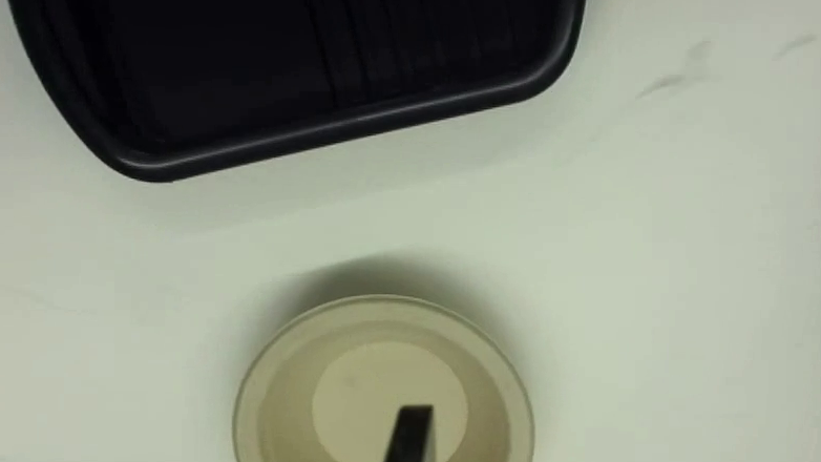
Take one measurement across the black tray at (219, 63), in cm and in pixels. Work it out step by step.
Actual size ≈ 24.4 cm
Edge pixels: (35, 69), (563, 69)
Size in the image = 563 - 35 = 528 px
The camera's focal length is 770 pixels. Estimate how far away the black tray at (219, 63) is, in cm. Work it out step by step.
Distance = focal length · actual size / size in the image = 770 · 24.4 / 528 = 35.6 cm
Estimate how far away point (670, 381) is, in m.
0.442
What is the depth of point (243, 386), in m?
0.395
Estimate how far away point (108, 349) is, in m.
0.425
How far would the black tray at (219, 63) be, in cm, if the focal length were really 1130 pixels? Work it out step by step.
Distance = focal length · actual size / size in the image = 1130 · 24.4 / 528 = 52.2 cm
